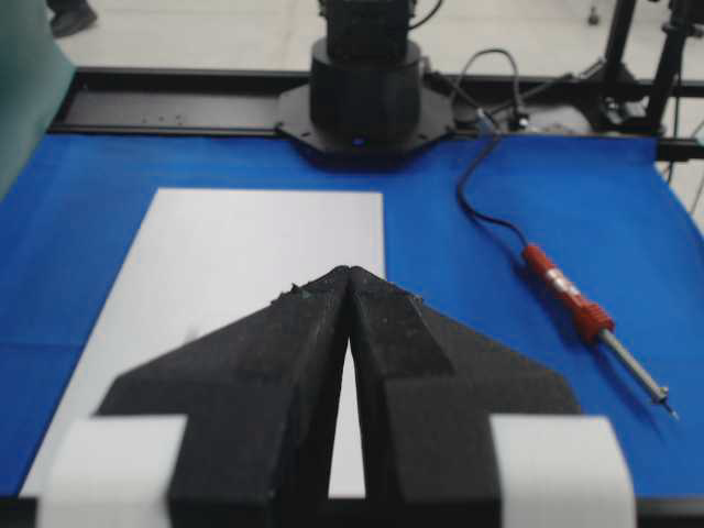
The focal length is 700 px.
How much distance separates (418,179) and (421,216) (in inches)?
2.81

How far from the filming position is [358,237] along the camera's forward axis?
644mm

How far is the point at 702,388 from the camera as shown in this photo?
0.296ft

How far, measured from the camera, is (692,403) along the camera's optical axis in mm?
89

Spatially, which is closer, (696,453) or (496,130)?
(696,453)

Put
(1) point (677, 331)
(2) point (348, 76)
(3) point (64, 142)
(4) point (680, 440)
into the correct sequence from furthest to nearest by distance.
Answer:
(3) point (64, 142), (2) point (348, 76), (1) point (677, 331), (4) point (680, 440)

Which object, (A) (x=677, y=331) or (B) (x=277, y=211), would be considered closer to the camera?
(A) (x=677, y=331)

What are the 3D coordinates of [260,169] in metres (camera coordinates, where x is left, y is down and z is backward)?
(0.085, -0.095, -0.749)

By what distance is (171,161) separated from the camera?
2.502 feet

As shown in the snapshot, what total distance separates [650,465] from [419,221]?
58.5 centimetres

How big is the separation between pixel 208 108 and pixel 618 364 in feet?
2.604

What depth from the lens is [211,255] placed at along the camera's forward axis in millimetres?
618

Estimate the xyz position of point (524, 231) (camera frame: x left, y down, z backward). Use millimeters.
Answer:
(-174, -26, -659)

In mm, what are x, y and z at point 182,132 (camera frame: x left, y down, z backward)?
(181, -145, -805)

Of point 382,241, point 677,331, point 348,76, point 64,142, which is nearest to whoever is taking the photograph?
point 677,331

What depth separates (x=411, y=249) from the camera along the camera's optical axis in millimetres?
631

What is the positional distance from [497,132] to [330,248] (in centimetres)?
29.2

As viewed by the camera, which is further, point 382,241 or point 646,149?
point 646,149

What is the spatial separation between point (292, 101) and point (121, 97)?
0.220 meters

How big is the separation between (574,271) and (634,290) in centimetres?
5.1

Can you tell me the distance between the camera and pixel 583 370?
10.7cm

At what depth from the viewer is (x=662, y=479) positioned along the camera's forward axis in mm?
87

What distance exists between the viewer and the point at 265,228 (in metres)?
0.656
